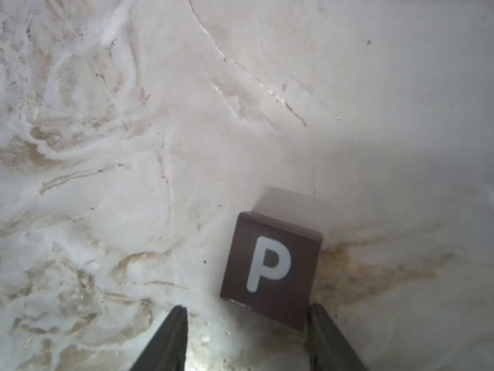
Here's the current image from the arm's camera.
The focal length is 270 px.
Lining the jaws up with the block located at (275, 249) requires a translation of 0.3 inches to the right and 0.9 inches up.
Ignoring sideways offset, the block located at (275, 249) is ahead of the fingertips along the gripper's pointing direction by 0.3 inches.
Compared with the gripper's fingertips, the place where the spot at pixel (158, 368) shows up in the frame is lower.
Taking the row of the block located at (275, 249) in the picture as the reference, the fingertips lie below it.
